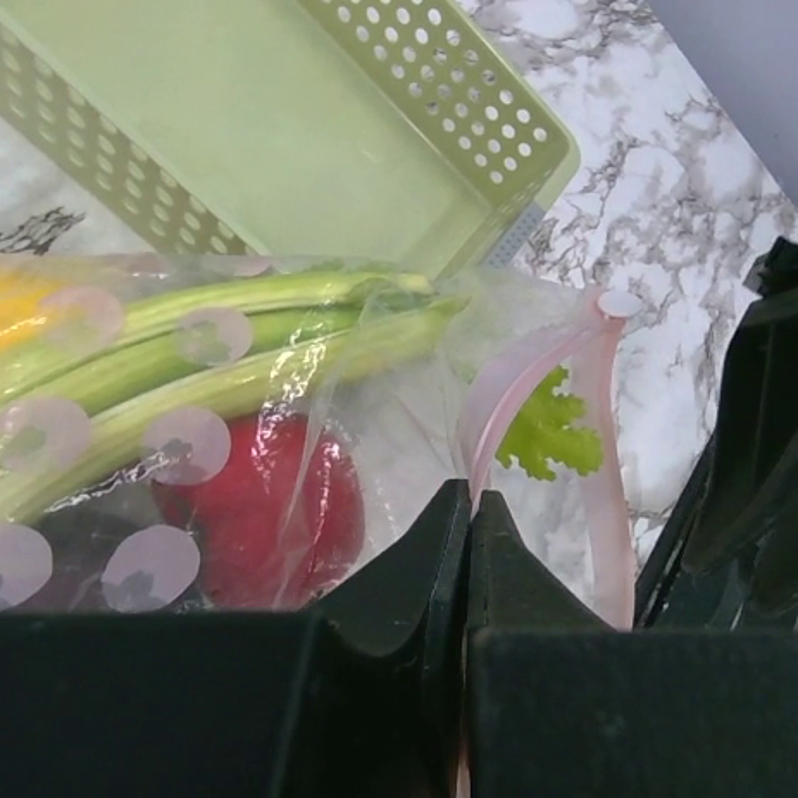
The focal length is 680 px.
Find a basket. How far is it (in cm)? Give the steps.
Position in the image: (273, 128)
Edges: (28, 137), (569, 137)
Apparent size = 569 − 28 = 541 px
Real size ≈ 28.4 cm
Depth = focal length × real size / apparent size = 680 × 28.4 / 541 = 35.7 cm
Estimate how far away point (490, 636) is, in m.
0.034
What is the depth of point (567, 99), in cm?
54.4
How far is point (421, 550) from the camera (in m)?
0.103
